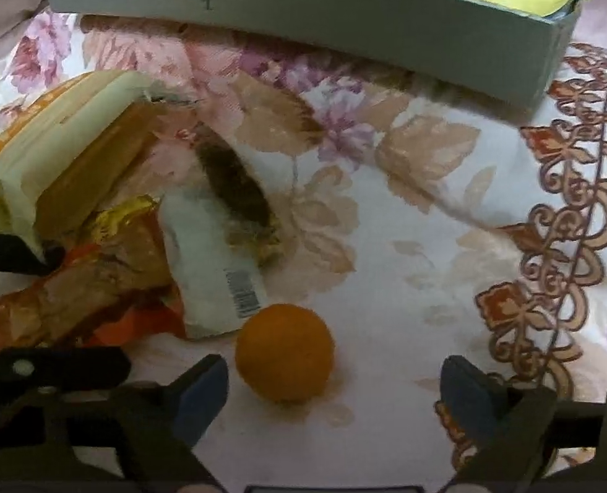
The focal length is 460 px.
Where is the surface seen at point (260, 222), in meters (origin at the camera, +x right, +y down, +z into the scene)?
(-0.020, -0.011, 0.207)

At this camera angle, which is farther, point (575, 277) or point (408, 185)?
point (408, 185)

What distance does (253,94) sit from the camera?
0.236m

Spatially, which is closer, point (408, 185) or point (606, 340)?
point (606, 340)

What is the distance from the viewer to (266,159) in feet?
0.791

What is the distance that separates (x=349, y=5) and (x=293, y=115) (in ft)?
0.236

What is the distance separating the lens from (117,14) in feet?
0.805

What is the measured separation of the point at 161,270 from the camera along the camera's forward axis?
182 millimetres

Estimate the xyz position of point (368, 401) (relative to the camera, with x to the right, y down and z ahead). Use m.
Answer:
(0.024, 0.058, 0.161)

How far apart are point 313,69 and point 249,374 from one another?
14.5 cm

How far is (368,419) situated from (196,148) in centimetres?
17.3

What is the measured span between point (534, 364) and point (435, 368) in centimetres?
3.9

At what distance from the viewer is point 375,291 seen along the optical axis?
0.193 m

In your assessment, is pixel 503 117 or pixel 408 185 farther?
pixel 408 185

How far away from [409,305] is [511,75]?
0.102 metres

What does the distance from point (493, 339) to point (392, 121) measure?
0.105 m

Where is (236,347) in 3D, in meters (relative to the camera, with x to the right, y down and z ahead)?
(-0.025, 0.037, 0.163)

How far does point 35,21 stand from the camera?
1.108 ft

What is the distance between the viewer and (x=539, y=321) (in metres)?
0.165

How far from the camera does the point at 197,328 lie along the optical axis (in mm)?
179

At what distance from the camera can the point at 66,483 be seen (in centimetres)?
5.2
